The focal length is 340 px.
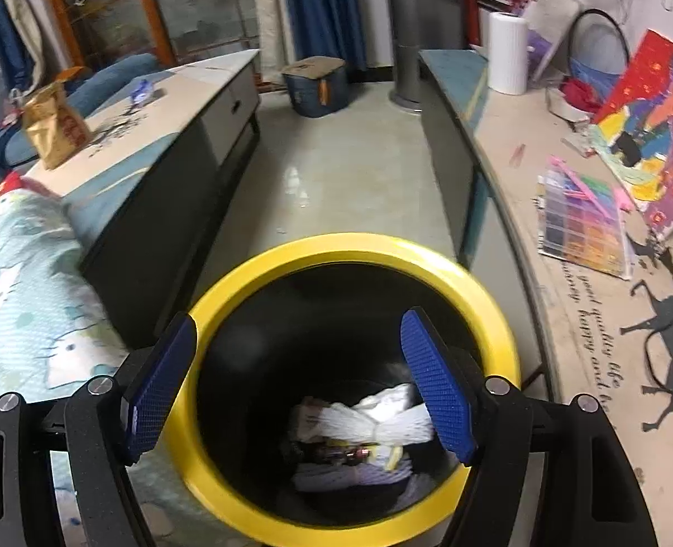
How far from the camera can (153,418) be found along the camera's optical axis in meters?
0.070

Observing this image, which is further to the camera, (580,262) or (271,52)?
(271,52)

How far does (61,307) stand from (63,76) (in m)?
2.518

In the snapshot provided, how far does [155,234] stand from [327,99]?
3.825 feet

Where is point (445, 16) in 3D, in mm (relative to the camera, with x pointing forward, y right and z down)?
(1188, 543, -1132)

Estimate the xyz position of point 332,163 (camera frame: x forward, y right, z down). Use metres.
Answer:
(1.306, -0.013, -0.428)

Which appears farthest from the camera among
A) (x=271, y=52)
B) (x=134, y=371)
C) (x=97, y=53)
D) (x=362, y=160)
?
(x=97, y=53)

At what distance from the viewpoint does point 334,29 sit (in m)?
1.480

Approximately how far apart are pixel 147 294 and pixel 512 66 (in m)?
1.002

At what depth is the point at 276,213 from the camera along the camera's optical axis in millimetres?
1147

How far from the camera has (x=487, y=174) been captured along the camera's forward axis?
0.493m

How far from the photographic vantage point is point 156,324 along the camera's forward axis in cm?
75.1

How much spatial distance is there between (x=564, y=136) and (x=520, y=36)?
0.256m

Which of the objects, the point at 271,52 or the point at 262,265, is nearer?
the point at 262,265

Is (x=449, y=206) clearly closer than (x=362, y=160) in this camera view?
Yes

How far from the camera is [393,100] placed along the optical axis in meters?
1.579

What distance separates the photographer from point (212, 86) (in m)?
0.965

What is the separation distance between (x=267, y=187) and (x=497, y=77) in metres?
0.894

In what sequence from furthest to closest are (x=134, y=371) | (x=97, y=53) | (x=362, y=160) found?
(x=97, y=53) → (x=362, y=160) → (x=134, y=371)

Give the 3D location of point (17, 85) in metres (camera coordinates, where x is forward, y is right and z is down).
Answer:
(1.350, -2.242, -1.275)

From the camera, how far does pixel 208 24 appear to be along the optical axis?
1713mm

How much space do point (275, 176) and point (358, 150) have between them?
0.362 m

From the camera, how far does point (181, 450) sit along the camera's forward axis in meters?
0.203
